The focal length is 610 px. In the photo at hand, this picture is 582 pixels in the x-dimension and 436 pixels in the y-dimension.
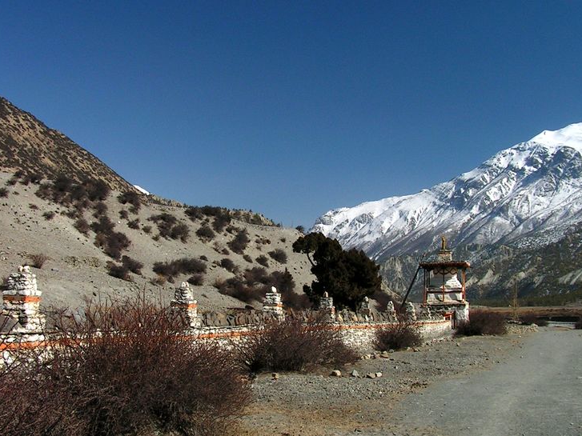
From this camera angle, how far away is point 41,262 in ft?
98.1

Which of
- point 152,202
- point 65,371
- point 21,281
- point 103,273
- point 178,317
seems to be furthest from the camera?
point 152,202

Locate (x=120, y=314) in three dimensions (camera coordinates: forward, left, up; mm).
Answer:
(7881, 2205, -1243)

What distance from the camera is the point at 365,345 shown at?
2310 cm

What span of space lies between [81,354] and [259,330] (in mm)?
8435

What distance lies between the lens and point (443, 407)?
36.8 feet

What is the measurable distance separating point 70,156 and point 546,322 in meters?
55.1

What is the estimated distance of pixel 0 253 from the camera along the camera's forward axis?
2973cm

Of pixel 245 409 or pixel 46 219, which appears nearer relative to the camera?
pixel 245 409

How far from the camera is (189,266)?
40121 millimetres

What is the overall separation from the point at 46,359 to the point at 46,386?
149 cm

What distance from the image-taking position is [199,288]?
3737 cm

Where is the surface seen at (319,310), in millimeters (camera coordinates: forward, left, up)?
(18969, -897, -2891)

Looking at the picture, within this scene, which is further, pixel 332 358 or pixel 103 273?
pixel 103 273

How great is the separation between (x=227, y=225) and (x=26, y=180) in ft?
59.0

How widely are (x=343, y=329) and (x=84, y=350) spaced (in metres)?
14.0

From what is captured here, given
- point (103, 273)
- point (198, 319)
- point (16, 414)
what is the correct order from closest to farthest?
point (16, 414) → point (198, 319) → point (103, 273)

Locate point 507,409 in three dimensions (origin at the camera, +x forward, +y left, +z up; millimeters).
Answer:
(10979, -3907, -3446)

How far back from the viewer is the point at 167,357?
25.6ft

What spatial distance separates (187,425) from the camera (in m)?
8.01

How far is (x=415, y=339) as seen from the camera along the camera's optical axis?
84.2 feet

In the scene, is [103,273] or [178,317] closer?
[178,317]

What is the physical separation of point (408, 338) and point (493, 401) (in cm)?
1332
